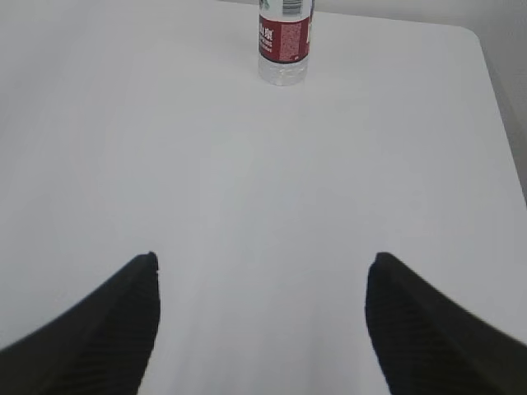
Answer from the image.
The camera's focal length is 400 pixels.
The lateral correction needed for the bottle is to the right.
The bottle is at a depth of 44.3 centimetres.
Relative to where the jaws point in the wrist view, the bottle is 5.2 centimetres up.
